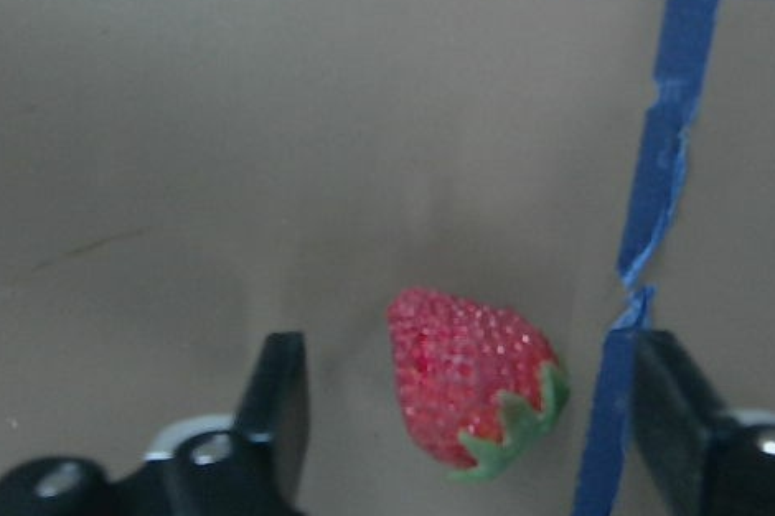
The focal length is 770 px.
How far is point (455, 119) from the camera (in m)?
0.14
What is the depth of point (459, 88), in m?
0.14
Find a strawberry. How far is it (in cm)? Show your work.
Location: (483, 388)
Opposite edges: (393, 302), (532, 441)
Apparent size = √((532 − 393)² + (441 − 302)²) = 197 px
Physical size ≈ 3.7 cm
Distance from the camera = focal length × physical size / apparent size = 770 × 3.7 / 197 = 14.5 cm
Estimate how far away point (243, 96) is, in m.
0.14
